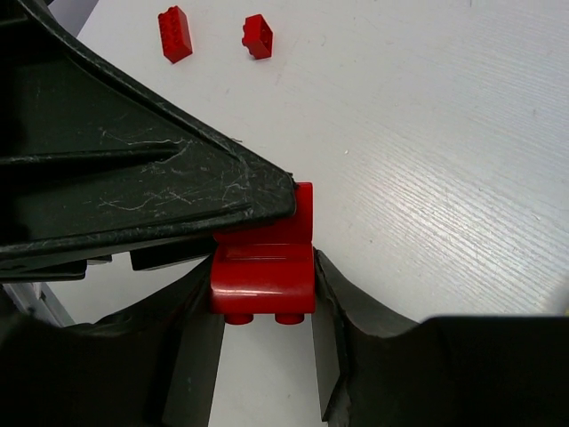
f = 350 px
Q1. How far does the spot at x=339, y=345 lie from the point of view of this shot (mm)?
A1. 69 mm

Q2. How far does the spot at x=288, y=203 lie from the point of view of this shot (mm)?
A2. 94 mm

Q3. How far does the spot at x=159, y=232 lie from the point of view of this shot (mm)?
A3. 87 mm

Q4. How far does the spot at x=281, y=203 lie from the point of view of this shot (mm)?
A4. 93 mm

